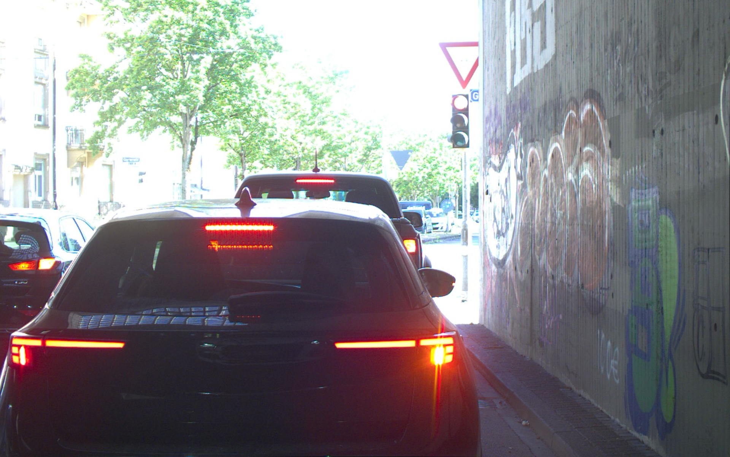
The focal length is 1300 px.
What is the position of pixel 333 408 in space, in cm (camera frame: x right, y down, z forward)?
(-10, 62, 442)

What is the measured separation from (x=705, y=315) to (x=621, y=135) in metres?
2.14

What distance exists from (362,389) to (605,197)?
17.1 ft

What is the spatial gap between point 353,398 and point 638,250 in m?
4.16

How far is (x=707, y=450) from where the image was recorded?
657cm

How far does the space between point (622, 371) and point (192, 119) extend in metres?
52.4

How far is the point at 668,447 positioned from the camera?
7418 mm

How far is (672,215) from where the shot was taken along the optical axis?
7256 millimetres

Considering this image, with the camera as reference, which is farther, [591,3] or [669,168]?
[591,3]

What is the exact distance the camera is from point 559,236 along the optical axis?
11.1 meters

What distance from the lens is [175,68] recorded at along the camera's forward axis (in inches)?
2371

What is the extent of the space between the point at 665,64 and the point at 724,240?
1504mm

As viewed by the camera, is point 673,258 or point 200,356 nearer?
point 200,356

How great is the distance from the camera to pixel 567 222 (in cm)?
1068

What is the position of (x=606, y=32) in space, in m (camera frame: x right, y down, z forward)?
(1.70, -1.33, 9.09)

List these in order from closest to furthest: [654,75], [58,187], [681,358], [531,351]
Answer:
[681,358], [654,75], [531,351], [58,187]

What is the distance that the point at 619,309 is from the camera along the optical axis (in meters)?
8.66

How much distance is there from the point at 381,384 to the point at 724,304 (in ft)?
8.45

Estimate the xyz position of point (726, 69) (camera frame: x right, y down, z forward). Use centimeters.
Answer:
(176, -74, 629)

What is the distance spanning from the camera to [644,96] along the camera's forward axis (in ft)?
26.1

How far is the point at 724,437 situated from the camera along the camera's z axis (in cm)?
635

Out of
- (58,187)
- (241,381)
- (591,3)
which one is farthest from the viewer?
(58,187)

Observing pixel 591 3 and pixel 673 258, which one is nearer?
pixel 673 258
